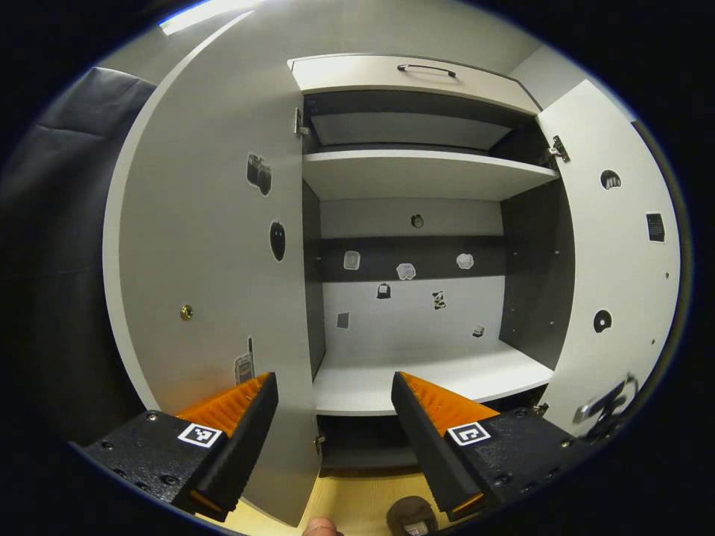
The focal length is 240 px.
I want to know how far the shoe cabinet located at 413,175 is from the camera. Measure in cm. 40.9 cm.
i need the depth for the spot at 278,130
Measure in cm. 21.4 cm.
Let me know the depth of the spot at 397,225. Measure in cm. 56.8 cm.
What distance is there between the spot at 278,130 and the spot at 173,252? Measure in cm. 21.1 cm.
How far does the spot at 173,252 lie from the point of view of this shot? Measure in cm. 8.6 cm.
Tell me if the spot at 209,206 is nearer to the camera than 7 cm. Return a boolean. False
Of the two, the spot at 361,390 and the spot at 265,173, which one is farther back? The spot at 361,390.
